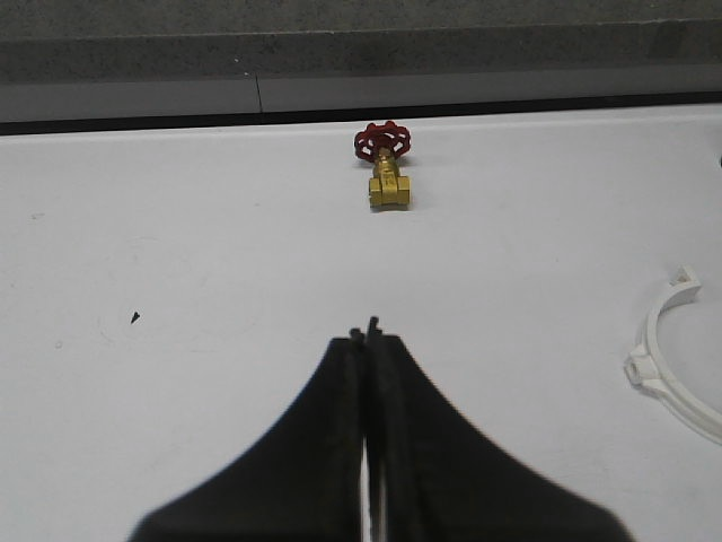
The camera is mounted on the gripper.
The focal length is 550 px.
point (x=551, y=507)-point (x=516, y=207) closer to camera: Point (x=551, y=507)
range point (x=605, y=428) to point (x=606, y=62): 34.9 centimetres
measured depth of point (x=355, y=201): 48.4 centimetres
